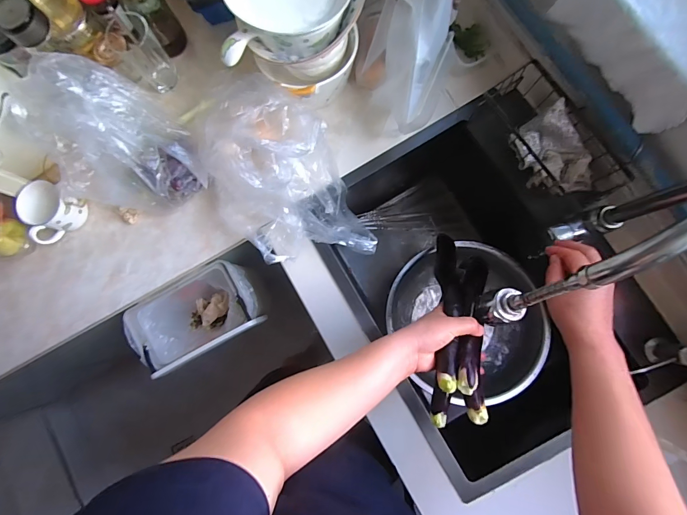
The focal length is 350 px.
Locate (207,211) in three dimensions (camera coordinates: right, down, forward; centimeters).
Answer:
(-25.7, -8.5, 63.6)

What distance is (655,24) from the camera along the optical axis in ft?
1.426

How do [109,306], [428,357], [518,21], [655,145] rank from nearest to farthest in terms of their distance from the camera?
[428,357]
[655,145]
[518,21]
[109,306]

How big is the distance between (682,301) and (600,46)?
39.9 cm

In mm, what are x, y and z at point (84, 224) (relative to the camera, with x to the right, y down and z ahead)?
(-499, -64, 640)

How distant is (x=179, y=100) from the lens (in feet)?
2.203

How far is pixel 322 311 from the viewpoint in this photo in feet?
2.000

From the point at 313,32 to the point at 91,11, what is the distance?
0.425 metres

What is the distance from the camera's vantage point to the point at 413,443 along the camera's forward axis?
572 mm

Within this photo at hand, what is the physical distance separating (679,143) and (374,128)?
0.423 m

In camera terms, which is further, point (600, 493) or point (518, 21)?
point (518, 21)

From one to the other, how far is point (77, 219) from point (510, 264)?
0.833 metres

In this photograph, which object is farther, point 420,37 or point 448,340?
point 420,37

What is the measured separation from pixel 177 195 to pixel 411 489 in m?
0.625

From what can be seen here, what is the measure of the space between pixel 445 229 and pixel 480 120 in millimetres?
296

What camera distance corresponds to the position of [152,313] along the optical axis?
28.98 inches

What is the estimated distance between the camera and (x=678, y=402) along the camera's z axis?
0.558 metres

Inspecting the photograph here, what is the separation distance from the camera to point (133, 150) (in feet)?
1.674

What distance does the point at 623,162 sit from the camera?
504mm

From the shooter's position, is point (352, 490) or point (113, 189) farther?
point (113, 189)

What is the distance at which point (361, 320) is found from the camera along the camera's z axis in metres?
0.611

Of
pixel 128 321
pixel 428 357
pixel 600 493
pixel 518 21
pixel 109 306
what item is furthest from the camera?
pixel 128 321

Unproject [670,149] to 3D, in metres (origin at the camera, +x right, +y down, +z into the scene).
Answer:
(0.433, -0.143, 0.491)
